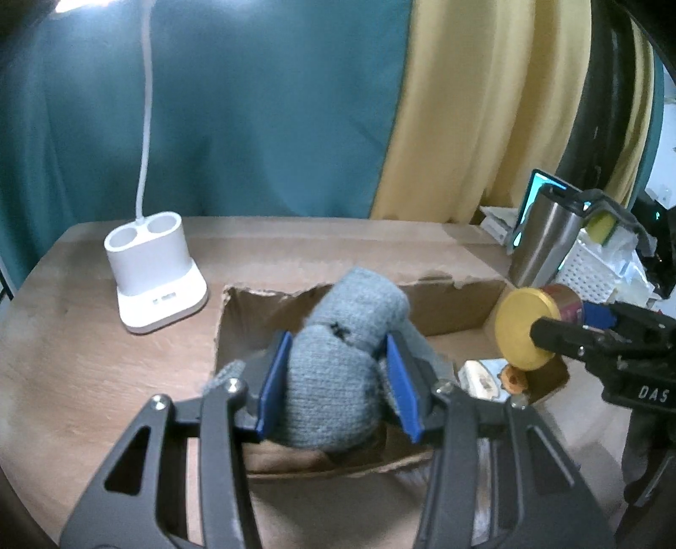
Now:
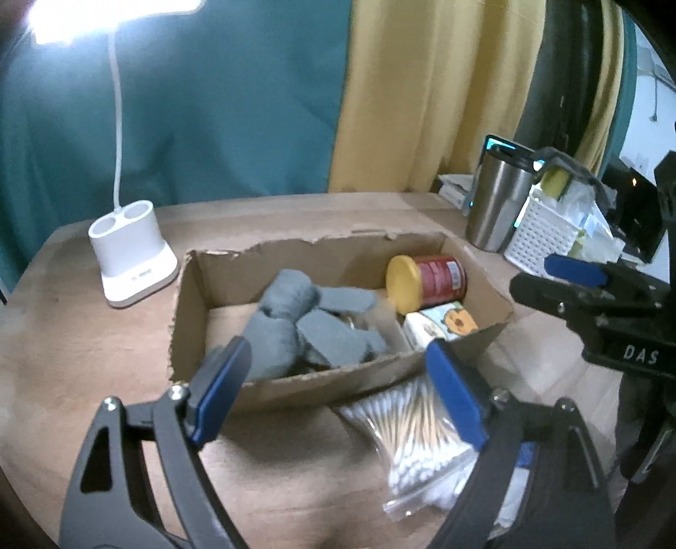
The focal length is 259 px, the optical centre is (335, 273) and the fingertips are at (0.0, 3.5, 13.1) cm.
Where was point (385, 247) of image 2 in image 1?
[450, 295]
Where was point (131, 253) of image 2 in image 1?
[153, 271]
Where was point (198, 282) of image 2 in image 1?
[240, 324]
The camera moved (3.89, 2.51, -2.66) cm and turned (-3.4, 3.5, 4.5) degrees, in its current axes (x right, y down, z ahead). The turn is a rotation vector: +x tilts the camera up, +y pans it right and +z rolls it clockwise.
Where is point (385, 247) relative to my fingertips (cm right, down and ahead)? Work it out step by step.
Match in image 1: (450, 295)
Lens distortion: too large to triangulate
Estimated depth ≈ 24.6 cm
Right of the camera ≈ 4.9 cm
Down from the camera ≈ -2.6 cm
Offset = (right, down, depth) − fingertips = (4.9, -2.6, 24.6) − (0.0, 3.5, 13.1) = (4.9, -6.1, 11.5) cm
Between the fingers? no
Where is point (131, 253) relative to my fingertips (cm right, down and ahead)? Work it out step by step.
Match in image 1: (153, 271)
Lens distortion: too large to triangulate
Estimated depth ≈ 23.0 cm
Right of the camera ≈ -23.6 cm
Down from the camera ≈ -2.4 cm
Offset = (right, down, depth) − fingertips = (-23.6, -2.4, 23.0) − (0.0, 3.5, 13.1) = (-23.6, -5.9, 9.9) cm
Between the fingers? no
